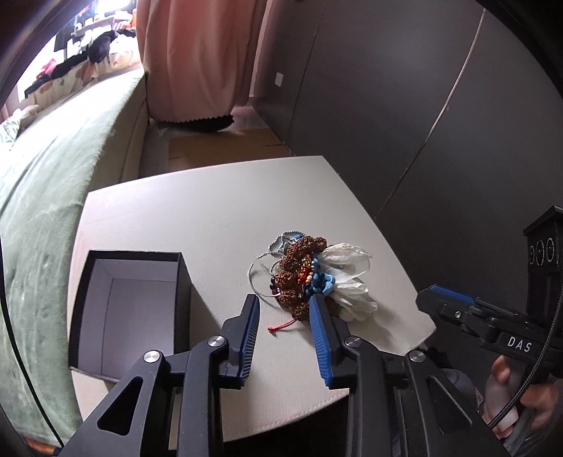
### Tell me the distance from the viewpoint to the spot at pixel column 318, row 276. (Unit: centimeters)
20.4 centimeters

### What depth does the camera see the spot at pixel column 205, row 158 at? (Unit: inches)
38.8 inches

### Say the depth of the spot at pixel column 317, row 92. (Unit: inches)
30.7 inches

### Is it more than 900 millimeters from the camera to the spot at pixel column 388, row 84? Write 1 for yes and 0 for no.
0

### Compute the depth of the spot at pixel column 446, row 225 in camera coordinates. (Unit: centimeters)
46.0 centimeters

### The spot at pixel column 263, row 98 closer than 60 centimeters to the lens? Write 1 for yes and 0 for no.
0

